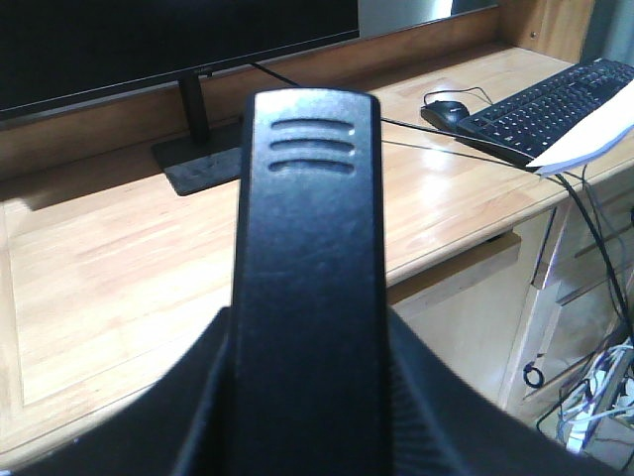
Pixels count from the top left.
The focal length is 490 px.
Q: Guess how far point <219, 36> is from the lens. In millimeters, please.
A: Its depth is about 684mm.
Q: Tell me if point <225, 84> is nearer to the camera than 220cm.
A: yep
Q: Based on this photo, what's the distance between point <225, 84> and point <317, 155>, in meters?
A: ~0.842m
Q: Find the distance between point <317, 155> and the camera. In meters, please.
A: 0.112m from the camera.
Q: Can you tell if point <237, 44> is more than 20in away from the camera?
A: yep
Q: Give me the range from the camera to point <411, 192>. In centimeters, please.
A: Somewhere near 69.2cm.
